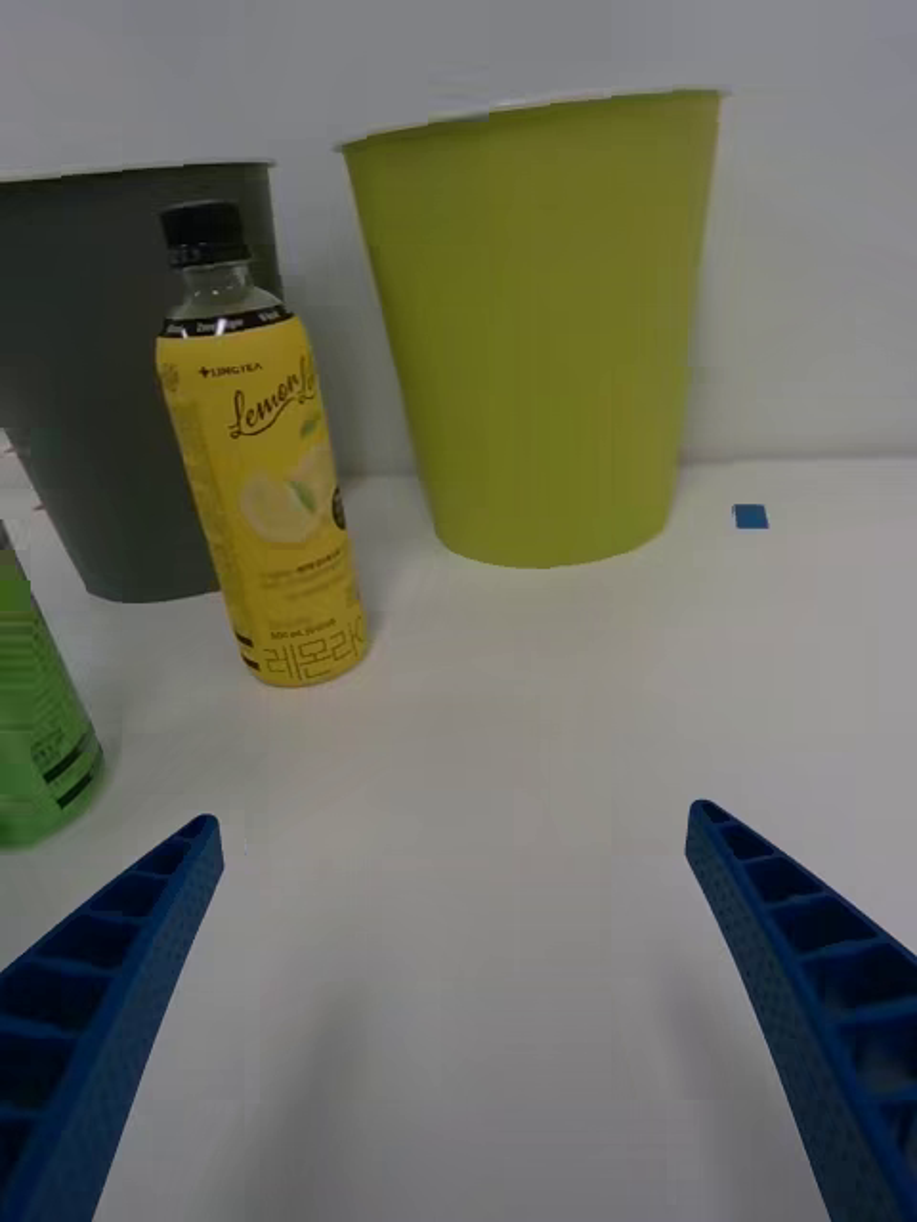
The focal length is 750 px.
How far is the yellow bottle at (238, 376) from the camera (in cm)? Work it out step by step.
True span ~ 20.5 cm
Edges: (189, 205), (327, 678)
Span in pixels = sqrt((327 - 189)**2 + (678 - 205)**2) = 493 px
Distance from the camera = focal length * true span / span in pixels = 750 * 20.5 / 493 = 31.2 cm
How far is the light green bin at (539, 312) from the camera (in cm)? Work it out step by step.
True span ~ 22.9 cm
Edges: (529, 108), (586, 561)
Span in pixels = sqrt((586 - 529)**2 + (561 - 108)**2) = 457 px
Distance from the camera = focal length * true span / span in pixels = 750 * 22.9 / 457 = 37.6 cm
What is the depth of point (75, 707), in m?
0.296
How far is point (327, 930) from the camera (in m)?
0.240
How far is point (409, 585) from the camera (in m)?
0.447
